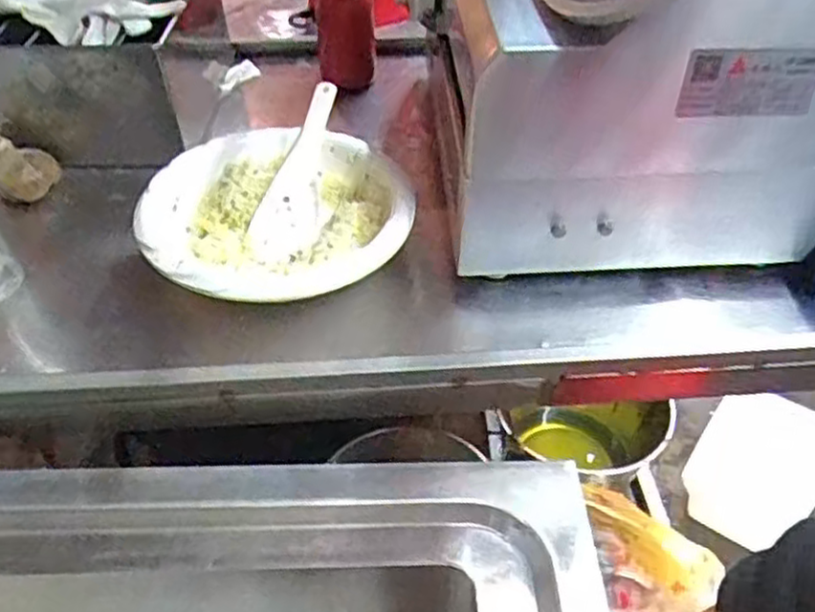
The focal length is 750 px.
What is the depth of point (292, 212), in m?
0.663
